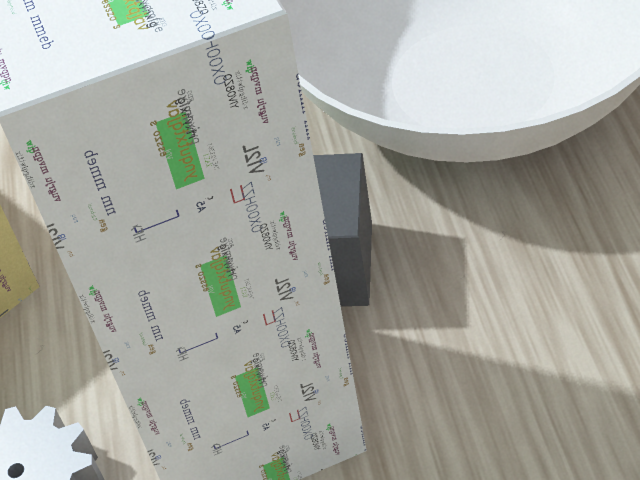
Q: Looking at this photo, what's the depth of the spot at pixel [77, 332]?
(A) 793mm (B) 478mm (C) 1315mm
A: (B) 478mm
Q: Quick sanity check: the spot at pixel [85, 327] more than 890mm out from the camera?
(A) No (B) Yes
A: (A) No
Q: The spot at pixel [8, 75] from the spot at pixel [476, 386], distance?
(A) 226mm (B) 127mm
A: (A) 226mm
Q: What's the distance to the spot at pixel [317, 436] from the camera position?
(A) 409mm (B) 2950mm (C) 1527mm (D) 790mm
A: (A) 409mm
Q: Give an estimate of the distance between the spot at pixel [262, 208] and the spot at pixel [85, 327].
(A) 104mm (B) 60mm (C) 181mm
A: (C) 181mm
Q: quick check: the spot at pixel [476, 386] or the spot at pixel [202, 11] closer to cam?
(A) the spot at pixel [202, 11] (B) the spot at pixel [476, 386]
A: (A) the spot at pixel [202, 11]
